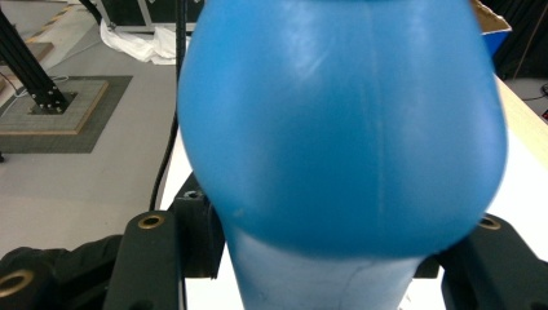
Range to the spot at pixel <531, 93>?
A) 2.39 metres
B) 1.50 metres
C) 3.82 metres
B
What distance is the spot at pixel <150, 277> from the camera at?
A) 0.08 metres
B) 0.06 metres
B
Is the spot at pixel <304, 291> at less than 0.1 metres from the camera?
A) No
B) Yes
B
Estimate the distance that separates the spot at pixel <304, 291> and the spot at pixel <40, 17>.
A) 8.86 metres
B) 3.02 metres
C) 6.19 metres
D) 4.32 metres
B
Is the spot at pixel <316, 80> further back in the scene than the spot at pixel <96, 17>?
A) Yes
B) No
B
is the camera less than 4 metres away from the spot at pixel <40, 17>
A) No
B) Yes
B
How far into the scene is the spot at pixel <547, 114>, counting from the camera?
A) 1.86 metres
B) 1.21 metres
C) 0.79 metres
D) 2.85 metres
B
